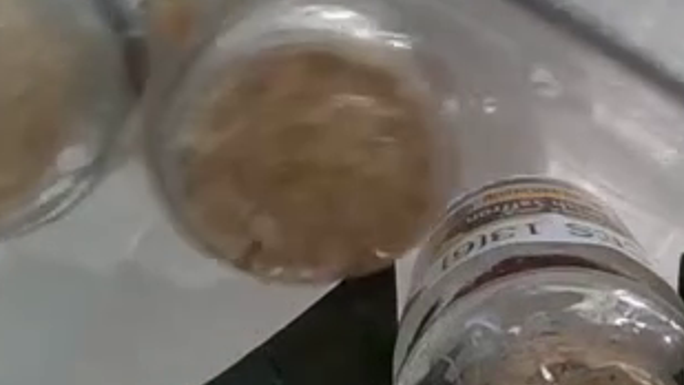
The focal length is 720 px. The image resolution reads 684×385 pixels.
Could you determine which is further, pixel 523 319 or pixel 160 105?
pixel 160 105

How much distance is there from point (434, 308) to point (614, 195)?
0.085m

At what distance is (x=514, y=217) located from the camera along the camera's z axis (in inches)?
3.89

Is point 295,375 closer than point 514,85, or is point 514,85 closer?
point 295,375

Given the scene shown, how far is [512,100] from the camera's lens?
14.9 cm

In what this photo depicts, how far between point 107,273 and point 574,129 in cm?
10.5

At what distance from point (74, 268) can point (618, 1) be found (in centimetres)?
12.8

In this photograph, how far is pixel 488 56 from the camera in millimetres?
146

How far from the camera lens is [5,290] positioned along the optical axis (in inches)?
6.54

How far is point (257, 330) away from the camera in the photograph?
0.171 m

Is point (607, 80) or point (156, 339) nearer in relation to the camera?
point (607, 80)

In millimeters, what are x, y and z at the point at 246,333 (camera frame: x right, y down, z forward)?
(-21, 32, 171)

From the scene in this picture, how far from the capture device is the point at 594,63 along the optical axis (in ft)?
0.479

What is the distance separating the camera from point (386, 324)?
0.087 meters

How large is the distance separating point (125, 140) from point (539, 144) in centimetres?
8.5

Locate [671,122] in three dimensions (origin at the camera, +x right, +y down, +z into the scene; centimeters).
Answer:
(7.4, -1.6, 15.1)

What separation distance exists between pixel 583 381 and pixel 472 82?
0.280ft

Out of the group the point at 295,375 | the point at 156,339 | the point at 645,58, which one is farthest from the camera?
the point at 156,339

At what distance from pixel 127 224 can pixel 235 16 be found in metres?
0.051

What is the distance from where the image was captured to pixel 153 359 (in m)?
0.173

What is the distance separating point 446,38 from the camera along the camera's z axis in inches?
5.70

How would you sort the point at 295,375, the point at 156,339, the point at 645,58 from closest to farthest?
the point at 295,375
the point at 645,58
the point at 156,339

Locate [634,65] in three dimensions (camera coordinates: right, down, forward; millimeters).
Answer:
(63, -27, 146)
